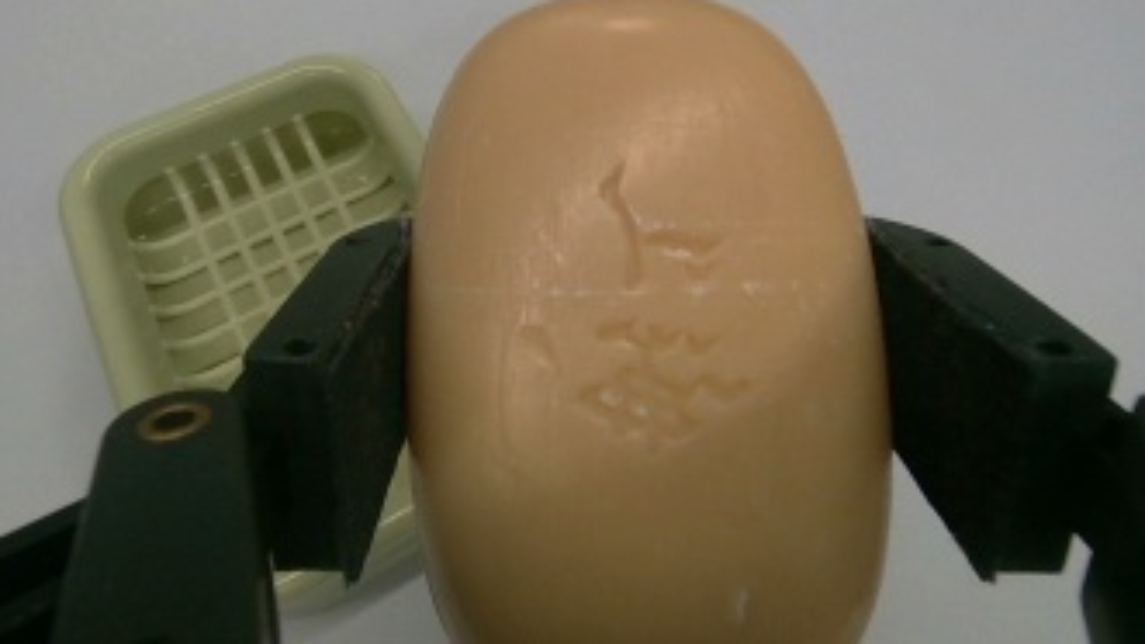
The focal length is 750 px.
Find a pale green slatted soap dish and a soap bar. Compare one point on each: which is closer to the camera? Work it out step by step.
Pale green slatted soap dish: at (212, 195), depth ≈ 19.6 cm
Soap bar: at (652, 382), depth ≈ 7.3 cm
Compare the depths: 7.3 < 19.6
Closer to the camera: soap bar
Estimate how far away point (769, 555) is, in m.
0.071
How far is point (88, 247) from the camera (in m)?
0.172
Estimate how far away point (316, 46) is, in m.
0.241
